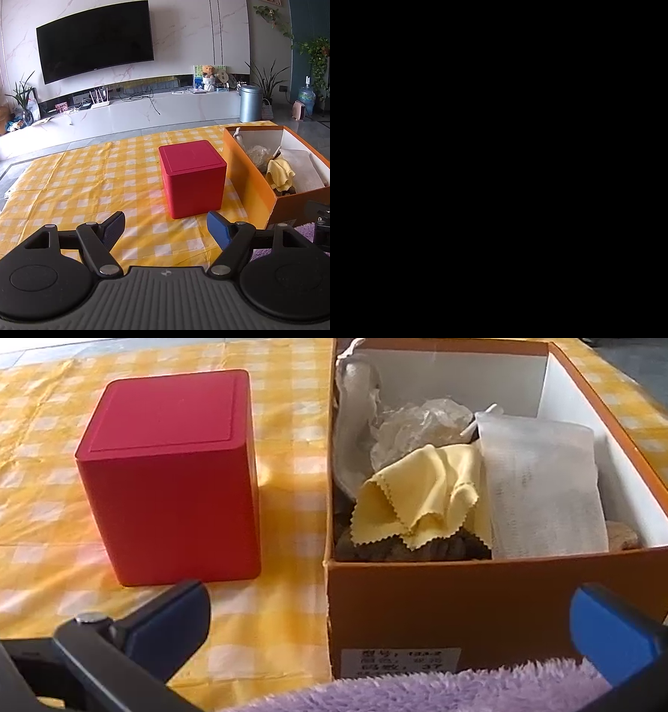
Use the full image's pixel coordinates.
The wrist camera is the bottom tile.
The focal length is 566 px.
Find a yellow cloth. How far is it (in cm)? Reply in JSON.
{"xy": [425, 500], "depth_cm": 34.3}
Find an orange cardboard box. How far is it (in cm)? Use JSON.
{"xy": [514, 601], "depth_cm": 28.8}
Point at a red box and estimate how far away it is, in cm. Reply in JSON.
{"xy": [173, 477], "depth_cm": 34.5}
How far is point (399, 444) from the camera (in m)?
0.45
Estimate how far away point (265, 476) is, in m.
0.51
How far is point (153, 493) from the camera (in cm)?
34.8
